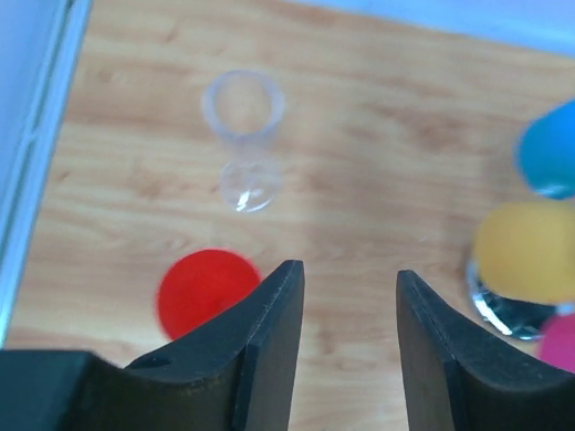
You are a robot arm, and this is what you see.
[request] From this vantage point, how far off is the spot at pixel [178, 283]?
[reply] 14.4 in
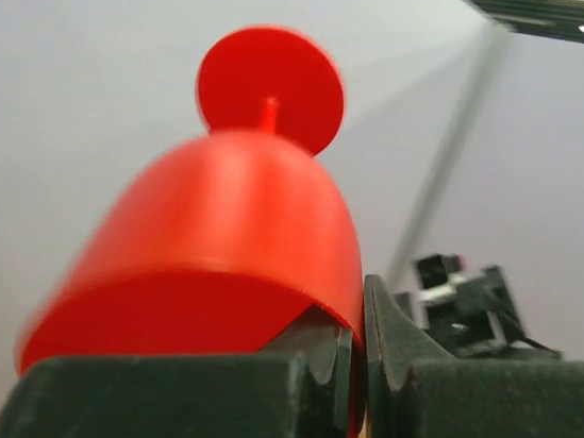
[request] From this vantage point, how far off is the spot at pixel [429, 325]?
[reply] 19.7 in
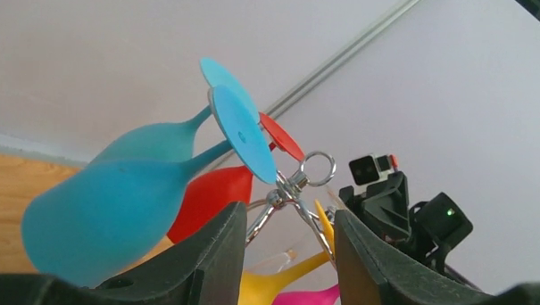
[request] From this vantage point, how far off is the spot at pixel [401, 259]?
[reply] 3.6 in
